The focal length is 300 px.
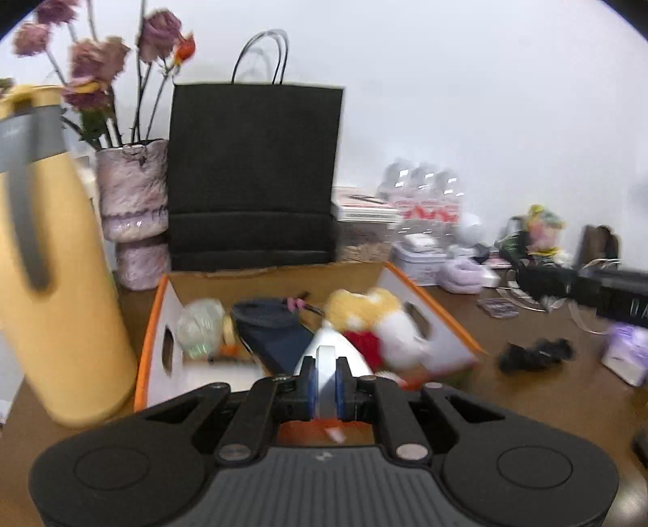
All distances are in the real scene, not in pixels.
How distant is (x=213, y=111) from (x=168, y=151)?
0.086 metres

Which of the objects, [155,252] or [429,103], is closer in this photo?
[155,252]

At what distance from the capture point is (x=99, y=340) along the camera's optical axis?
217mm

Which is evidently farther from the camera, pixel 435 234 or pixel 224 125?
pixel 435 234

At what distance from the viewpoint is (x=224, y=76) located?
39.1 cm

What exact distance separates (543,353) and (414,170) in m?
0.421

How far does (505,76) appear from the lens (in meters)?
0.482

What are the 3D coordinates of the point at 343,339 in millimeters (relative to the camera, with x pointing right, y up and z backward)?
(19, -51, -327)

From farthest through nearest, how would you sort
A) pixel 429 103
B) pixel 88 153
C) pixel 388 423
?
pixel 429 103, pixel 88 153, pixel 388 423

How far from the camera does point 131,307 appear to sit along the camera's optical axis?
399 mm

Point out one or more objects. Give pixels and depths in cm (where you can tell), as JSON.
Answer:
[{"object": "brown wooden bench", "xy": [539, 405], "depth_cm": 30.2}, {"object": "yellow thermos jug", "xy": [53, 264]}, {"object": "black paper bag", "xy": [253, 174], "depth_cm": 40.5}, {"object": "open cardboard box", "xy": [162, 320], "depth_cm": 29.4}]

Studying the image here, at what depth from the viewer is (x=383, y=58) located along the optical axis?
0.433 m

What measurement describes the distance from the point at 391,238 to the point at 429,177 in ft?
0.618

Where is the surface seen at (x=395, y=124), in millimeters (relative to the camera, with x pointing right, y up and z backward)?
(135, 327, -511)

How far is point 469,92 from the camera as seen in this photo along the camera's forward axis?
19.57 inches

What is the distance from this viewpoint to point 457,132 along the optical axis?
0.545 meters

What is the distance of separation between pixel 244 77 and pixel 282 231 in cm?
28.5

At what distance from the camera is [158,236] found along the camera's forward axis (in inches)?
16.45
